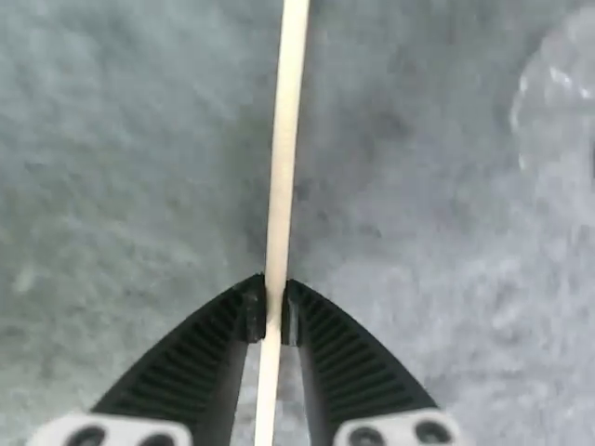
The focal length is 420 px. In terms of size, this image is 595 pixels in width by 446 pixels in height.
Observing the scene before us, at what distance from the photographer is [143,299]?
124 millimetres

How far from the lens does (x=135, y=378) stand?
3.35 inches

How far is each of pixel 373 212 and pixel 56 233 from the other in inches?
3.46

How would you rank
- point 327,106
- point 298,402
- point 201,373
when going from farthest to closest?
1. point 298,402
2. point 327,106
3. point 201,373

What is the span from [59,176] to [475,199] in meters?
0.117

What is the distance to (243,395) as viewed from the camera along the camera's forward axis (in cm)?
14.3

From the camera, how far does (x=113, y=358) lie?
0.130 meters

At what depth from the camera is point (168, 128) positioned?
0.107 metres

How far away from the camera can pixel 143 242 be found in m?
0.118

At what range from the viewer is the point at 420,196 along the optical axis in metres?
0.125

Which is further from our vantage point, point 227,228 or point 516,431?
point 516,431

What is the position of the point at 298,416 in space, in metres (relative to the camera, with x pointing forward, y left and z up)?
(0.151, 0.003, -0.070)

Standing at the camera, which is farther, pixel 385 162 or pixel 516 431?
pixel 516 431

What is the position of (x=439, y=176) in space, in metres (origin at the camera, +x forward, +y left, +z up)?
(0.123, -0.039, 0.014)

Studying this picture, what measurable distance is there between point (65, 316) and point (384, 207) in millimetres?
99

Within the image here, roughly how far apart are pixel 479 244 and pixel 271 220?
6.8cm

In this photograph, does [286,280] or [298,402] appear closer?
[286,280]

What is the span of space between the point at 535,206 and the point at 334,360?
0.275ft

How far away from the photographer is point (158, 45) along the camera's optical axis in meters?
0.099

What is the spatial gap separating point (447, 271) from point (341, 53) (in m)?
0.076

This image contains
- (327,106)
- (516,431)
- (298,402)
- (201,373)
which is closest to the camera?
(201,373)

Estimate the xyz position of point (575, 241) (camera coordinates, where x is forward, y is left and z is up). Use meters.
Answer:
(0.140, -0.089, -0.006)

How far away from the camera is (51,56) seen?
0.318ft
